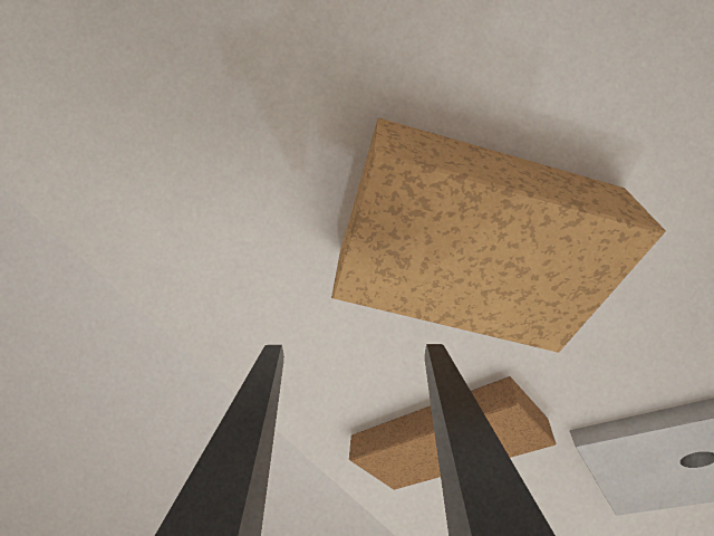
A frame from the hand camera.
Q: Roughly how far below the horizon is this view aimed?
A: 52°
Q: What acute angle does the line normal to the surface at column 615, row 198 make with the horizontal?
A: 0°
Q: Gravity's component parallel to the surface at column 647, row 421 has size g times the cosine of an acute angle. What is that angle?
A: 0°
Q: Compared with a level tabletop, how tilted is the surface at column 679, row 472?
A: 0°
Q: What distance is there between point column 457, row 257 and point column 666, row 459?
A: 20 cm
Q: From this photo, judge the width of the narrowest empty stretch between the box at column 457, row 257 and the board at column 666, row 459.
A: 10 cm
